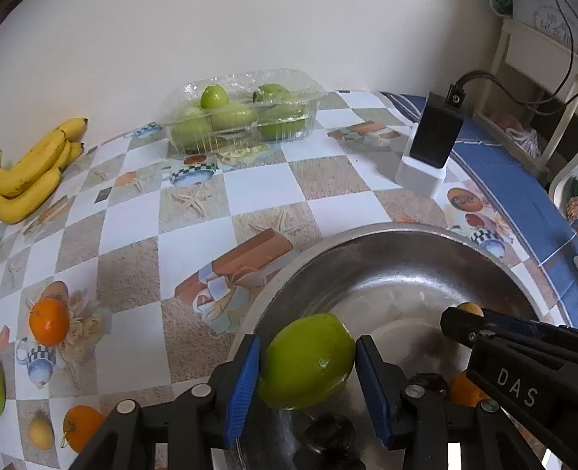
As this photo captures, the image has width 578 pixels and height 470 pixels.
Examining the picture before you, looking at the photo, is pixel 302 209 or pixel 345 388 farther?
pixel 302 209

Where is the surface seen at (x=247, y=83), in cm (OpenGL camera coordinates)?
(-6.1, 21.5, -32.3)

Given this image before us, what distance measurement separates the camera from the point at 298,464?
102 mm

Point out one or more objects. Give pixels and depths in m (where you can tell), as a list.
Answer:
- apple (307,362): 0.096 m
- small fruit (41,432)

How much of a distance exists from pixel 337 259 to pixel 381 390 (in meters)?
0.10

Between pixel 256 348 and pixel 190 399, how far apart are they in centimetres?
4.3

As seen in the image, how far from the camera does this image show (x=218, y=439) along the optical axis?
55mm

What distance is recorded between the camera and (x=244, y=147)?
0.28 meters

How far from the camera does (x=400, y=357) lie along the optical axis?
143 mm

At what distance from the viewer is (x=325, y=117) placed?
13.11 inches

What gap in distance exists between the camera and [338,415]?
0.11 metres

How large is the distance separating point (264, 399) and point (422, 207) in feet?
0.71

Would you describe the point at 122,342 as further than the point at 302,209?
No

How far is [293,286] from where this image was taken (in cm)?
14.8

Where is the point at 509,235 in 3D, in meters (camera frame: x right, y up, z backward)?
(0.238, 0.010, -0.212)

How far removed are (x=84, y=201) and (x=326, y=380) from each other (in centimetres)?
31.6

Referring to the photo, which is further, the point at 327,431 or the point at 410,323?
the point at 410,323

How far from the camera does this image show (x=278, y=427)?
11.5 centimetres
